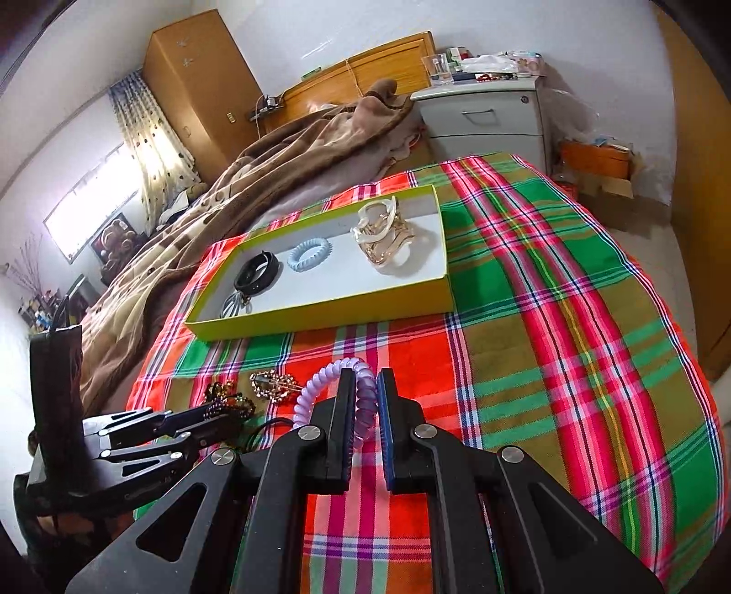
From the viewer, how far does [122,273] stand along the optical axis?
3.886 feet

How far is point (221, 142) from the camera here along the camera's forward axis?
1.59 metres

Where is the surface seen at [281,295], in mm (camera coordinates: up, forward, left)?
(12, 284, 85)

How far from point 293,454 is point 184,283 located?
23.82 inches

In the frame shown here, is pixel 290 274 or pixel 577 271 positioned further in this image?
pixel 290 274

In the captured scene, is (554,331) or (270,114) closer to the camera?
(554,331)

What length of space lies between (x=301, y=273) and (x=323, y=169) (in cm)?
45.7

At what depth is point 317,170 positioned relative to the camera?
63.1 centimetres

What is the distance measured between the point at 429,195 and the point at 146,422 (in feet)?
1.10

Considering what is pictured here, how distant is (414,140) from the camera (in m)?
0.83

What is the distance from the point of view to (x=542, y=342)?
0.15m

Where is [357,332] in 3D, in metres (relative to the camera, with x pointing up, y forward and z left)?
(-0.019, 0.214, 0.005)

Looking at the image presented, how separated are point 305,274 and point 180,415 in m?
0.19

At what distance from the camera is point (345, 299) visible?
0.644 ft

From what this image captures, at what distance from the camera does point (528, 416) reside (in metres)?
0.13

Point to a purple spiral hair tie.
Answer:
(320, 384)

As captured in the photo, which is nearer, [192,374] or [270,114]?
[192,374]

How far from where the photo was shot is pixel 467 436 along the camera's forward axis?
0.13m
